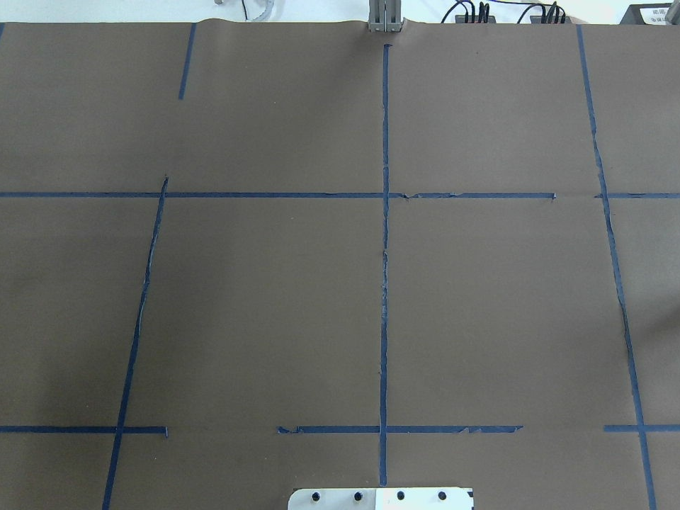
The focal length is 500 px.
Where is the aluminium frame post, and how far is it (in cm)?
(384, 15), 99.2 cm
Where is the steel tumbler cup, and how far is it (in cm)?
(678, 13), 107.4 cm
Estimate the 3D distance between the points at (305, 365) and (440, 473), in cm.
26.3
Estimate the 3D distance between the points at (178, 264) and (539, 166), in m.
0.668
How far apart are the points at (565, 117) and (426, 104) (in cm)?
27.2
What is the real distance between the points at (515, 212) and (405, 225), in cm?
19.9
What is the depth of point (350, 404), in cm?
76.9
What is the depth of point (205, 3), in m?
1.194
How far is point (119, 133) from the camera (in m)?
0.937
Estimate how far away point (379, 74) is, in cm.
99.1
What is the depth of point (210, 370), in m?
0.788
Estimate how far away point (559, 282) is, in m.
0.844
